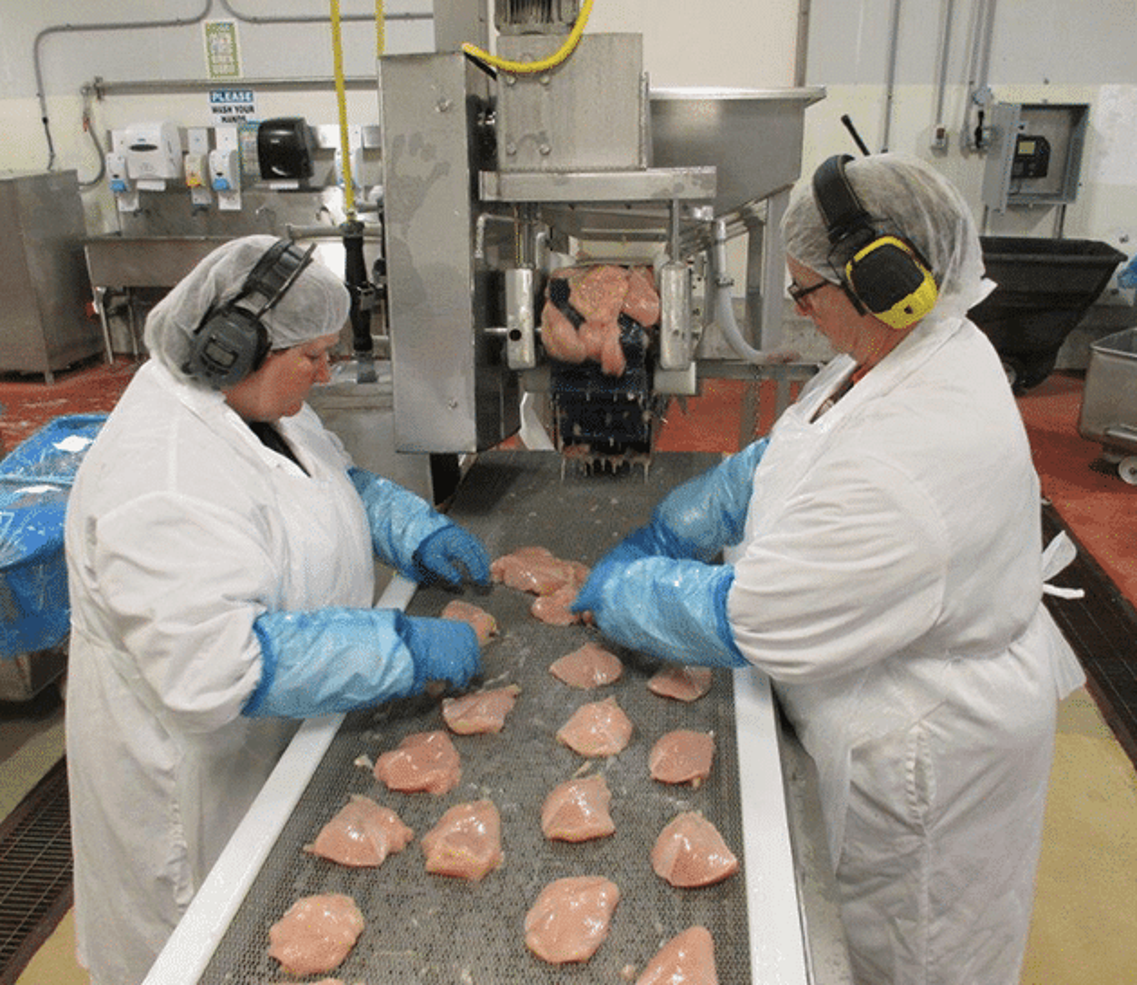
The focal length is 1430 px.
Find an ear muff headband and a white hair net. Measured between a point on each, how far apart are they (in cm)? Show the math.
Ear muff headband: at (870, 253), depth ≈ 169.4 cm
White hair net: at (905, 217), depth ≈ 172.2 cm
Difference in the image plane ≈ 6.8 cm
Depth difference = 172.2 - 169.4 = 2.8 cm
Distance = √(difference in the image plane² + depth difference²) = √(6.8² + 2.8²) = 7.4 cm
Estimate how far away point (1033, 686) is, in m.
1.838
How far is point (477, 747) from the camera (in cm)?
184.1
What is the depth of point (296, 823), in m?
1.696
